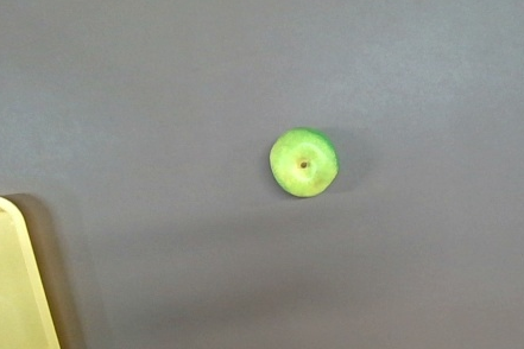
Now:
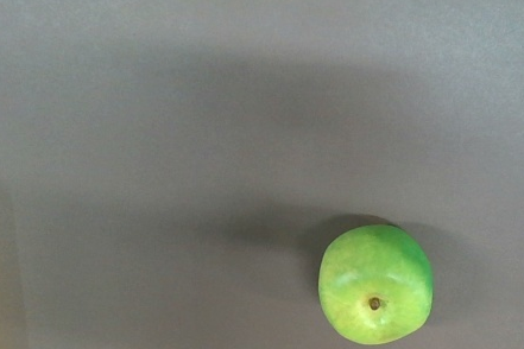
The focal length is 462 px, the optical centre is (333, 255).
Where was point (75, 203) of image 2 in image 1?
[115, 186]
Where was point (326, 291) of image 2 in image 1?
[275, 166]
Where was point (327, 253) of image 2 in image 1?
[272, 148]
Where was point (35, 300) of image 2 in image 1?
[102, 265]
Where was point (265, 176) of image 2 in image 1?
[224, 128]
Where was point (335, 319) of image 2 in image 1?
[285, 181]
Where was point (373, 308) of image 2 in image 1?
[303, 167]
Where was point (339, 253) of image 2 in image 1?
[275, 144]
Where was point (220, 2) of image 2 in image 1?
[172, 39]
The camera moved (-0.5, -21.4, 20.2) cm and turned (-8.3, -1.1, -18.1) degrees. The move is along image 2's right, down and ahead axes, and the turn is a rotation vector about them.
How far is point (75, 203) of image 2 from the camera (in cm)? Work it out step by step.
Same point in image 1: (115, 186)
Lens distortion: small
Corrected for the turn = (115, 186) rotated by (8.3, 1.1, 18.1) degrees = (160, 51)
Shift in y = 51 - 203 = -152 px
Pixels from centre = 51 - 255 = -204 px
Depth = (focal length * move down - pixels from centre * move ahead) / shift = (462 * (-21.4) - (-204) * 20.2) / (-152) = (-9886.8 - (-4120.8)) / (-152) = -5766 / (-152) = 37.9 cm
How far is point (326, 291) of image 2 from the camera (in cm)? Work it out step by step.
Same point in image 1: (275, 166)
Lens distortion: small
Corrected for the turn = (275, 166) rotated by (8.3, 1.1, 18.1) degrees = (324, 82)
Shift in y = 82 - 291 = -209 px
Pixels from centre = 82 - 255 = -173 px
Depth = (focal length * move down - pixels from centre * move ahead) / shift = (462 * (-21.4) - (-173) * 20.2) / (-209) = (-9886.8 - (-3494.6)) / (-209) = -6392.2 / (-209) = 30.6 cm
